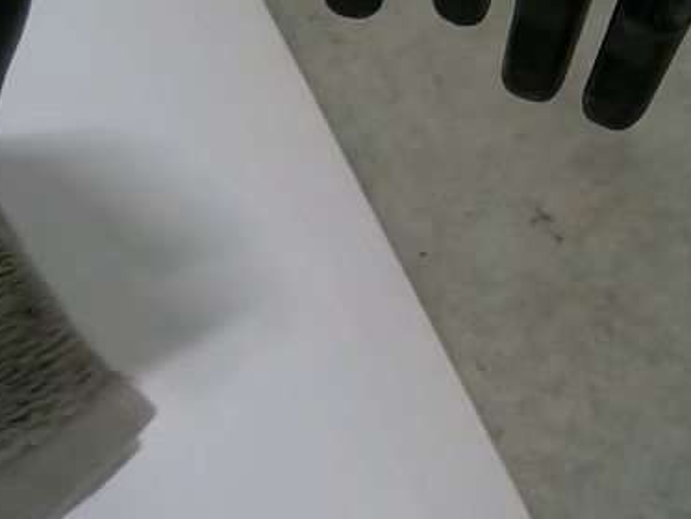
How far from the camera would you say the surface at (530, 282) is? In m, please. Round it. 0.53 metres.
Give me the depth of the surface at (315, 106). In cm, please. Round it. 53 centimetres.
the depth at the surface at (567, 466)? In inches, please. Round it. 22 inches.
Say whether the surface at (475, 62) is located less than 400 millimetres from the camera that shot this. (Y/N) N.
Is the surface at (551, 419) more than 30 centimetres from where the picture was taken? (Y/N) Y.
